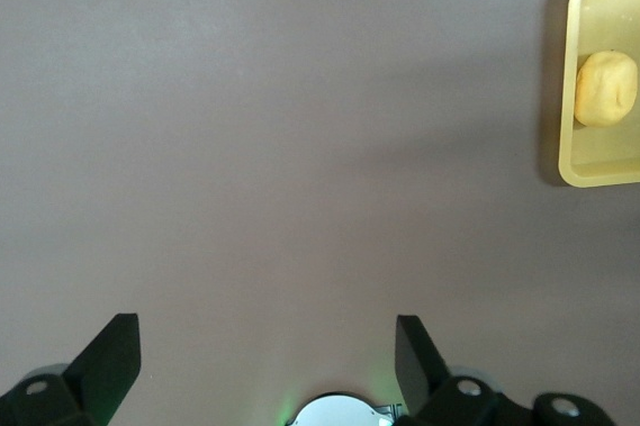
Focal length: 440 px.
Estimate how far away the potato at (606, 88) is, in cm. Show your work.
Physical size: about 9.1 cm
Endpoints: (603, 126), (610, 50)
Size in the image = sqrt((610 - 603)^2 + (126 - 50)^2) = 76 px
Distance from the camera = focal length * physical size / size in the image = 440 * 9.1 / 76 = 52.7 cm
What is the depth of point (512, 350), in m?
0.668
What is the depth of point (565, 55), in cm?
53.6
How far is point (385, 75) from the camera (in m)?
0.557
